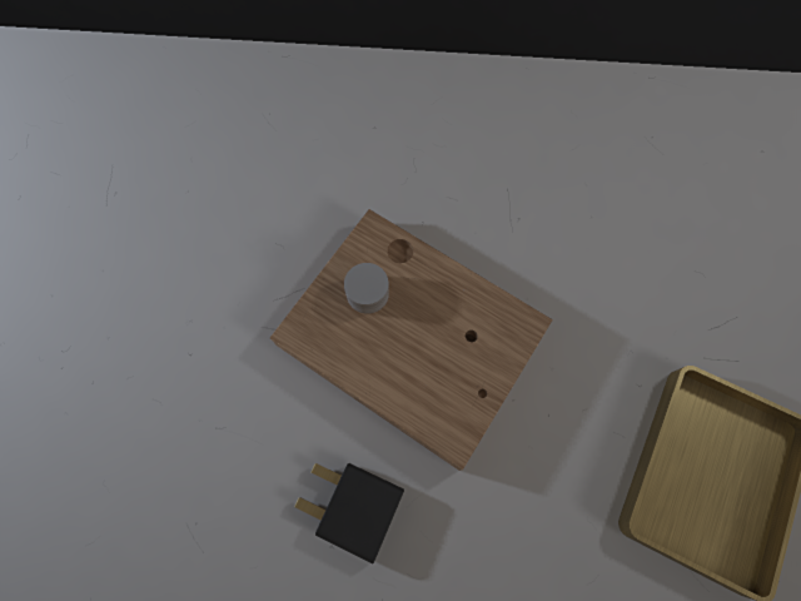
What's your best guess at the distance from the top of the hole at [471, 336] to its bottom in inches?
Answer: About 0.4 in
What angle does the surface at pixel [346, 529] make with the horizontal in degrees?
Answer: About 0°
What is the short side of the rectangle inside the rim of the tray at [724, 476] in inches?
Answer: About 3.2 in
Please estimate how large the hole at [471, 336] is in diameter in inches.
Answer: About 0.3 in
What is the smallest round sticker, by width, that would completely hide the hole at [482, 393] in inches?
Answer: About 0.2 in
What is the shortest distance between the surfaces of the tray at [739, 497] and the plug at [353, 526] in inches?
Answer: About 5.3 in
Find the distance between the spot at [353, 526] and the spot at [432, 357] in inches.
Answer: About 4.4 in
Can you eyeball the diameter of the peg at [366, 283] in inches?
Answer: About 1.1 in
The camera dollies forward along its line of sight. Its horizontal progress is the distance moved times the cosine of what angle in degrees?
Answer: About 71°
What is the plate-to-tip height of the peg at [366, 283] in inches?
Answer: About 0.8 in
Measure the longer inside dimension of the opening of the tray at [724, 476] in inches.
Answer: About 4.3 in
